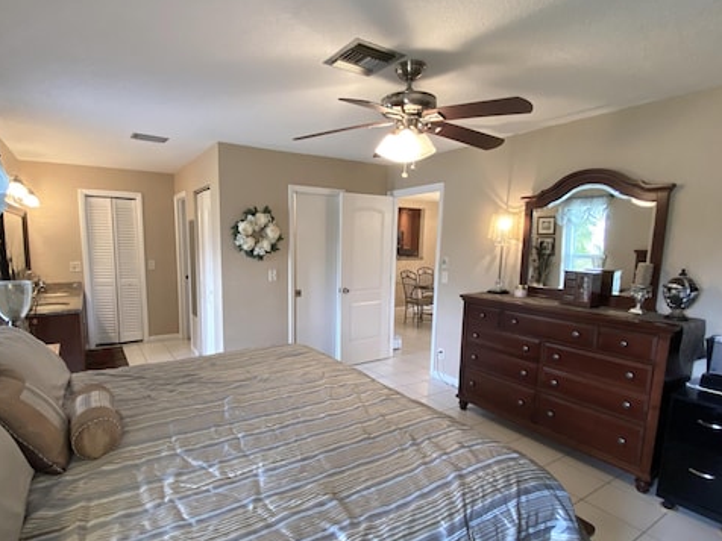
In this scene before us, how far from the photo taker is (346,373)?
2310 millimetres

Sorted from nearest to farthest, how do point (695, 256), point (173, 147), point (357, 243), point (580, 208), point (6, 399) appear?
point (6, 399), point (695, 256), point (580, 208), point (173, 147), point (357, 243)

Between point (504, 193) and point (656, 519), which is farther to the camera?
point (504, 193)

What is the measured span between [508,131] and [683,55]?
1.40m

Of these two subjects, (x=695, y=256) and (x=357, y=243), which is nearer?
(x=695, y=256)

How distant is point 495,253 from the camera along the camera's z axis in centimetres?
389

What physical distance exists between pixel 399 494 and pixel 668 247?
2638 millimetres

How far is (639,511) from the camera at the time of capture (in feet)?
7.78

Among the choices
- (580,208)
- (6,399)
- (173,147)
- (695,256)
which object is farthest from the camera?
(173,147)

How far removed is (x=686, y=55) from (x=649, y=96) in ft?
2.04

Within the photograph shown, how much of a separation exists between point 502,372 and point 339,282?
2.01 metres

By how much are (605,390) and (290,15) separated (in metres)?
2.77

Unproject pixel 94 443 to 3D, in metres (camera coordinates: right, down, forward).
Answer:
(-0.93, 0.60, 1.29)

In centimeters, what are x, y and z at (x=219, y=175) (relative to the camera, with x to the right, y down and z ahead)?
(-133, -87, 373)

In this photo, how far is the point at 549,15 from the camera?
184 centimetres

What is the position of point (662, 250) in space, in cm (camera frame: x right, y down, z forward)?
(196, -11, 290)

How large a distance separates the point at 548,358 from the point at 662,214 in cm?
118

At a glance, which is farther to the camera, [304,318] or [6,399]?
[304,318]

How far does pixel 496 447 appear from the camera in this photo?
157 cm

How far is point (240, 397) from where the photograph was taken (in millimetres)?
1899

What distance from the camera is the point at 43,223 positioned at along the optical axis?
465cm

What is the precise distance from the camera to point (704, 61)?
2335 mm

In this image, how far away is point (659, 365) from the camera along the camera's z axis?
2.49 metres
